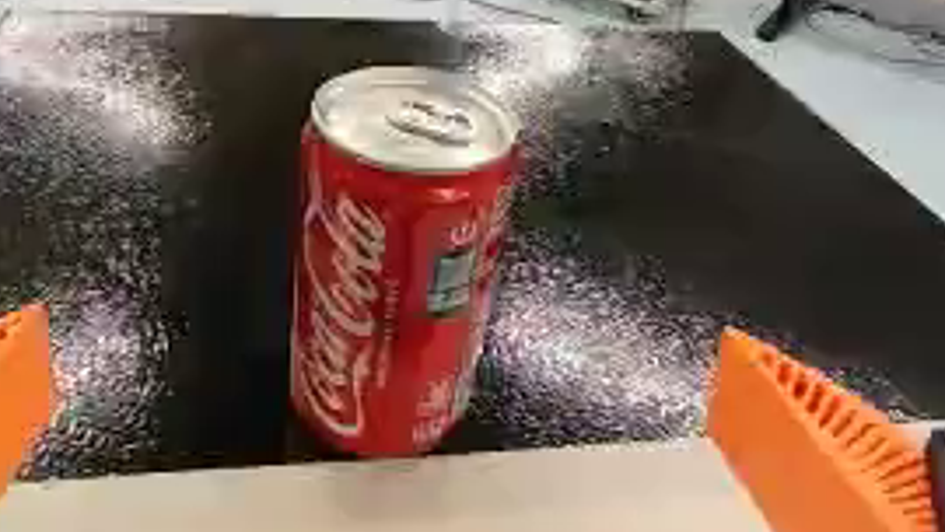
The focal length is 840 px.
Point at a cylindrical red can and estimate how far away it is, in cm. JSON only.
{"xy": [407, 148], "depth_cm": 20.5}
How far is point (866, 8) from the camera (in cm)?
320.0
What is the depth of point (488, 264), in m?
0.222
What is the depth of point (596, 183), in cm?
39.9
